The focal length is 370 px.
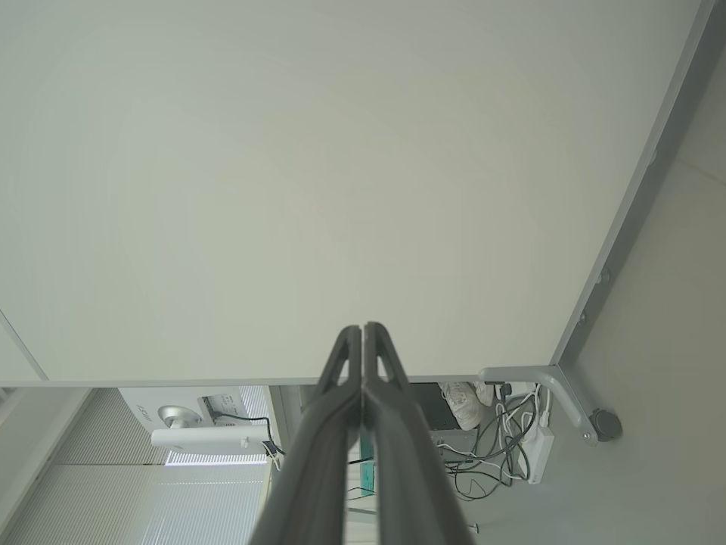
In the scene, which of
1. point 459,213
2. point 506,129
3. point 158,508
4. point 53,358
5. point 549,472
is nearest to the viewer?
point 506,129

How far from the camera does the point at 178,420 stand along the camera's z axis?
1.20m

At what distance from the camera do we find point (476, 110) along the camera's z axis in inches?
22.45

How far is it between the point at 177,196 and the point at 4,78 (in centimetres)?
26.3

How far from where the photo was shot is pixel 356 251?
68.5 centimetres

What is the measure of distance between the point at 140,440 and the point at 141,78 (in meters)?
2.86

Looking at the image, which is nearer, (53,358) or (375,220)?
(375,220)

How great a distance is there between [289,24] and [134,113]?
0.836ft

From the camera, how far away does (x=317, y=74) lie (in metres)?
0.54

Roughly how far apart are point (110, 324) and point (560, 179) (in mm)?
894

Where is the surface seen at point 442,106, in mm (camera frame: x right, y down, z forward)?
(117, -243, 566)

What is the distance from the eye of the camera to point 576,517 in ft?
2.84

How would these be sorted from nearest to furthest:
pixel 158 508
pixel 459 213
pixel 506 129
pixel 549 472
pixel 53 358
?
pixel 506 129
pixel 459 213
pixel 53 358
pixel 549 472
pixel 158 508

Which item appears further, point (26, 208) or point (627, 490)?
point (627, 490)

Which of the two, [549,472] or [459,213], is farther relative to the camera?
[549,472]

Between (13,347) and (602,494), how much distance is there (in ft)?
4.39

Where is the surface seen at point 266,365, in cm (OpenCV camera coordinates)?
(-22.1, 21.5, 83.4)

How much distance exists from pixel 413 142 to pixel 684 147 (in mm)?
458

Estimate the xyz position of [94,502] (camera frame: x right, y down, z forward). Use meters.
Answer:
(-1.741, 1.480, 2.221)

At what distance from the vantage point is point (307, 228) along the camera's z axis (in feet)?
2.16

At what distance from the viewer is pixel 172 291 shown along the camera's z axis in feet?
2.34

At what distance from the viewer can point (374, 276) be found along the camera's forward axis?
0.71 meters

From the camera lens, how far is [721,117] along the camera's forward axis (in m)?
0.56
